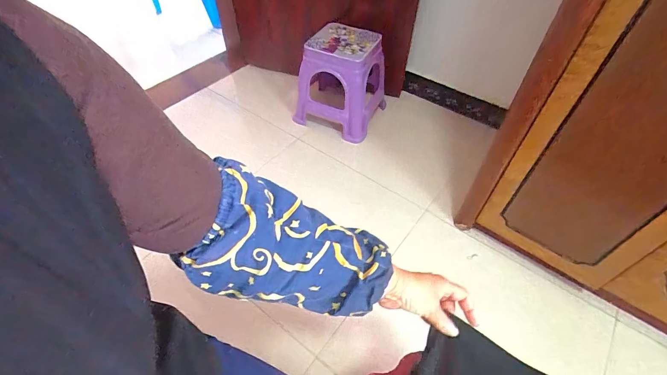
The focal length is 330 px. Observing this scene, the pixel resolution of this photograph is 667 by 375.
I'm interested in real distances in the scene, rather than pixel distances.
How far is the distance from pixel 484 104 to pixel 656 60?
2.658ft

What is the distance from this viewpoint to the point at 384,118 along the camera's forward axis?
140.5cm

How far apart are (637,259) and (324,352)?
79.6 cm

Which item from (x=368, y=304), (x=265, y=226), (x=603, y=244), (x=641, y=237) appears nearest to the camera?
(x=265, y=226)

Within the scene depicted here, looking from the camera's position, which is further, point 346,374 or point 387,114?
point 387,114

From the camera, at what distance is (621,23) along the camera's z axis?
1.947ft

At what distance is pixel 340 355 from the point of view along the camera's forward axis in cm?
85.3

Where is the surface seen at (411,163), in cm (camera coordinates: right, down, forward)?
(29.1, -8.9, 124.7)

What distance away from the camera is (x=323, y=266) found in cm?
34.7

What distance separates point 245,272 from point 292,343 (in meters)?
0.643

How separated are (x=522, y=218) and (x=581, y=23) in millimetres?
521

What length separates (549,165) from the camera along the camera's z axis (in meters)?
0.819

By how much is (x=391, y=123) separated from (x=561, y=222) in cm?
70.2

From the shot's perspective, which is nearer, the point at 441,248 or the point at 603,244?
the point at 603,244

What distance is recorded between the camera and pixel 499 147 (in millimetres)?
874

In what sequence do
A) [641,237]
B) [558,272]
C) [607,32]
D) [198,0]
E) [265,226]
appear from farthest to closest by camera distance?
[198,0] > [558,272] > [641,237] > [607,32] > [265,226]

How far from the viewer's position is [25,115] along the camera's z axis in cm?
14.6

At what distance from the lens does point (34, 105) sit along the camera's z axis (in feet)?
0.478

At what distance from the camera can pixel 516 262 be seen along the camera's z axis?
100.8cm

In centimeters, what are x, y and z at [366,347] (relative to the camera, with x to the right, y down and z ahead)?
(8.3, 40.7, 84.9)

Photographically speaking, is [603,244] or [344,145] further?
[344,145]

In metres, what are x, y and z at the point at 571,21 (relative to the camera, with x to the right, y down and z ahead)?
(0.436, -0.305, 0.609)

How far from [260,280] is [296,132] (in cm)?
113.0
